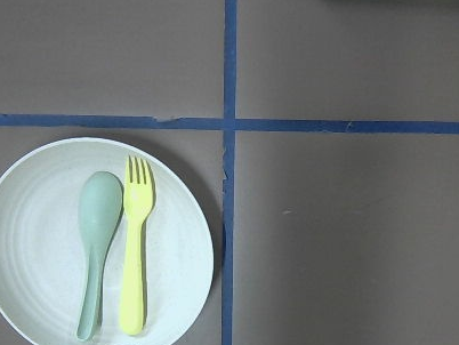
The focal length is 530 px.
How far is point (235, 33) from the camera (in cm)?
42.6
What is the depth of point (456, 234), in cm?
45.9
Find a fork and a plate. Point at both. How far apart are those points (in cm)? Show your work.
Fork: at (138, 173), depth ≈ 44.5 cm
Plate: at (31, 250), depth ≈ 47.1 cm
Gap in the image plane ≈ 12.0 cm
Depth gap = 47.1 - 44.5 = 2.6 cm
Total distance = √(gap in the image plane² + depth gap²) = √(12.0² + 2.6²) = 12.3 cm
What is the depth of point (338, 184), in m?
0.45
